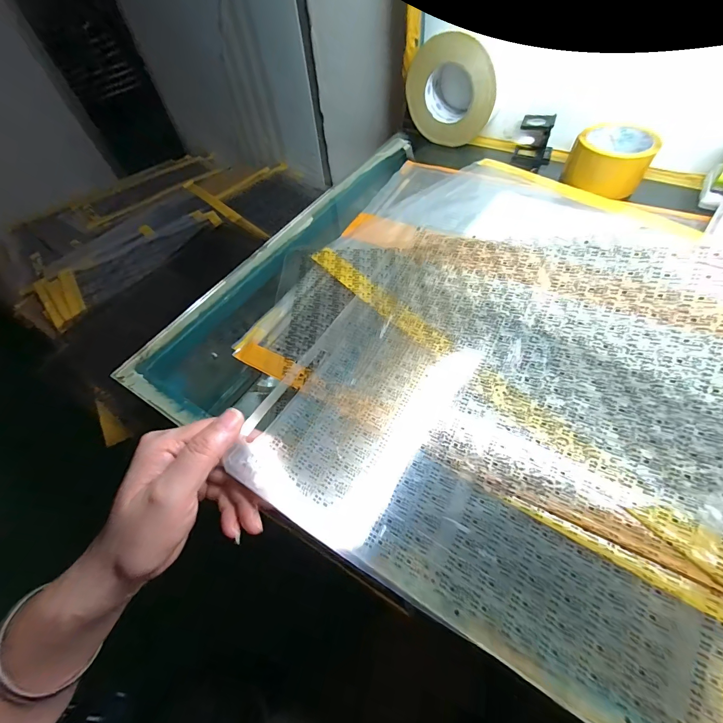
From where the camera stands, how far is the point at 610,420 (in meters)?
0.252

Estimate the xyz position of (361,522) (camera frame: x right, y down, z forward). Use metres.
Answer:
(0.000, 0.107, 0.227)

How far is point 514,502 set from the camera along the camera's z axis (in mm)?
246

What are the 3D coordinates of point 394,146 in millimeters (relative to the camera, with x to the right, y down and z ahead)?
(59, -381, 608)

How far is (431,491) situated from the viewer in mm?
249

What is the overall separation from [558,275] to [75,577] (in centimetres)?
39.7

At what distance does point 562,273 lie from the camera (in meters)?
0.297

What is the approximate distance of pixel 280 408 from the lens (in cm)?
24.6

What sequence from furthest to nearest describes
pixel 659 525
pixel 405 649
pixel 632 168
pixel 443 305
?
1. pixel 632 168
2. pixel 405 649
3. pixel 443 305
4. pixel 659 525

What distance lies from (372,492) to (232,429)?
0.104 metres

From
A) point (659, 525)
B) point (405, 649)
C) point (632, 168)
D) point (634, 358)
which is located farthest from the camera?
point (632, 168)

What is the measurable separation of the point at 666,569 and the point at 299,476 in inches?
9.36

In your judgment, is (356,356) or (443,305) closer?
(356,356)

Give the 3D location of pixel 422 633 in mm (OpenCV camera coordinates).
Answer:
(70, 316, 397)

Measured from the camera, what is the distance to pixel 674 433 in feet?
0.771

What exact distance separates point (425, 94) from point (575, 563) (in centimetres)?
66.2

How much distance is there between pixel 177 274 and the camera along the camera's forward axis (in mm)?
791

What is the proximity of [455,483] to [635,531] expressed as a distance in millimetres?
116

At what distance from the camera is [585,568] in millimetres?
222

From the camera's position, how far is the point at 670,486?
8.94 inches

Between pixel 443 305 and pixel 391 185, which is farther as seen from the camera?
pixel 391 185

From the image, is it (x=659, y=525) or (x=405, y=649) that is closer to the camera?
(x=659, y=525)

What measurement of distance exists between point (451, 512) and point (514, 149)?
0.602 m
